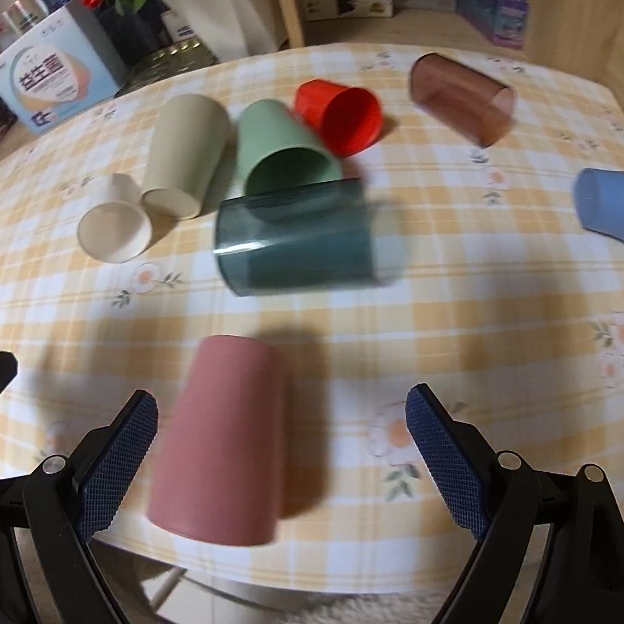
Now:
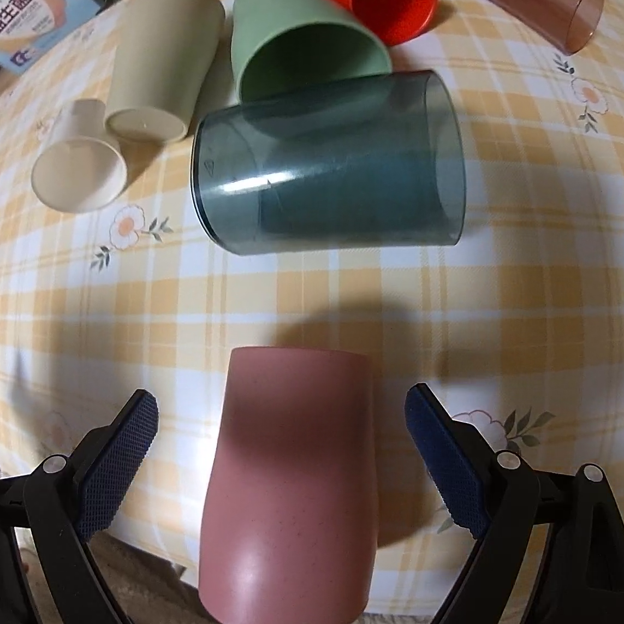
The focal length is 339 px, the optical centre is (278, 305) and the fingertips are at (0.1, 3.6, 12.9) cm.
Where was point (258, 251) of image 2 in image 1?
[248, 292]
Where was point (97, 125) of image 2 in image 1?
[132, 196]
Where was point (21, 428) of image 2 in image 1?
[19, 439]
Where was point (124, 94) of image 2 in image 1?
[158, 176]
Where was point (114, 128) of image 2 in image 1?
[146, 201]
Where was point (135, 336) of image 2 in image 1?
[146, 357]
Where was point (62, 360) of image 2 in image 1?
[75, 377]
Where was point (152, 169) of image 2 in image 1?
[169, 237]
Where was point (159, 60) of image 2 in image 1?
[184, 156]
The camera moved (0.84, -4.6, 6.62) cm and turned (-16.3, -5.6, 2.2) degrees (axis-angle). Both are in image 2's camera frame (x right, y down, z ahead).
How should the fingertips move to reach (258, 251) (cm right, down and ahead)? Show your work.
In image 1: (248, 292)
Lens distortion: small
Corrected for the turn = (248, 292) rotated by (16.3, 5.6, -2.2) degrees = (278, 192)
Parallax in y = 192 - 251 = -59 px
Pixels from centre = 192 - 305 = -113 px
Depth = (focal length * move down - pixels from centre * move ahead) / parallax = (339 * (-4.6) - (-113) * 6.62) / (-59) = (-1559.4 - (-748.06)) / (-59) = -811.34 / (-59) = 13.8 cm
Right of the camera = (x - centre x) * depth / focal length = (258 - 278) * 13.8 / 339 = -0.8 cm
Down from the camera = (y - centre y) * depth / focal length = (251 - 305) * 13.8 / 339 = -2.2 cm
From the fingertips = (right, down, depth) - fingertips = (-0.8, -2.2, 13.8) - (0.1, 3.6, 12.9) = (-0.9, -5.8, 0.9) cm
Between the fingers? no
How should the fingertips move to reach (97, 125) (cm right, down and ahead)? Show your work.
In image 1: (132, 196)
Lens distortion: too large to triangulate
Depth ~ 16.1 cm
Right of the camera ~ -10.9 cm
Down from the camera ~ -10.8 cm
From the fingertips = (right, down, depth) - fingertips = (-10.9, -10.8, 16.1) - (0.1, 3.6, 12.9) = (-11.0, -14.4, 3.2) cm
Between the fingers? no
